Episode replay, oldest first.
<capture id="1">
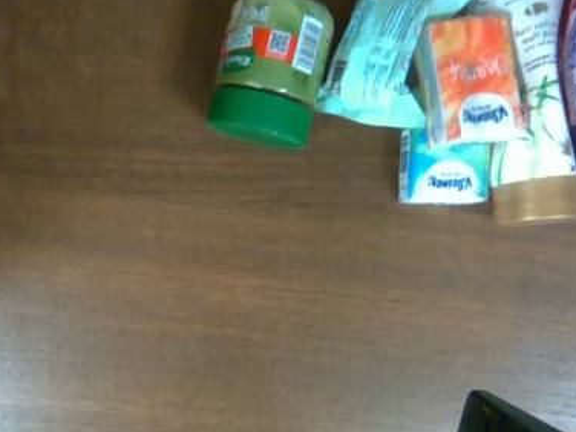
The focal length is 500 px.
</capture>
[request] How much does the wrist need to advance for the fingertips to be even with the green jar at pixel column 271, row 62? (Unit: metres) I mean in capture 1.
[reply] approx. 0.243 m
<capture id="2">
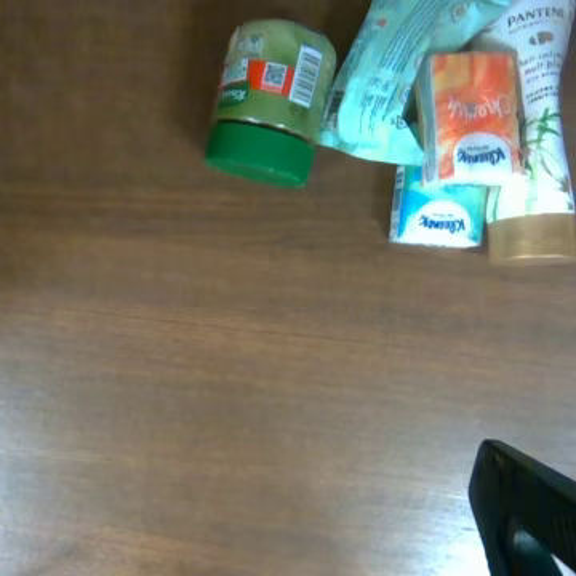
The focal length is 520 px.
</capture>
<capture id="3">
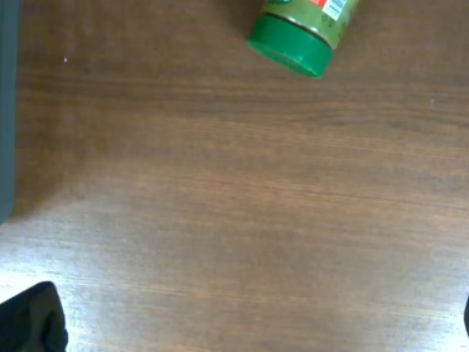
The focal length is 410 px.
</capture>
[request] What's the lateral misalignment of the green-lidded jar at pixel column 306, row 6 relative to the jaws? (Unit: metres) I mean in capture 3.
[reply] 0.028 m right
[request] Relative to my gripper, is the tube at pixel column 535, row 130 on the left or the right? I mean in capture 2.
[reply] right
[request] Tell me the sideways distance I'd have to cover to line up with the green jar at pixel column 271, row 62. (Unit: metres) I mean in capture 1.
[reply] 0.032 m right
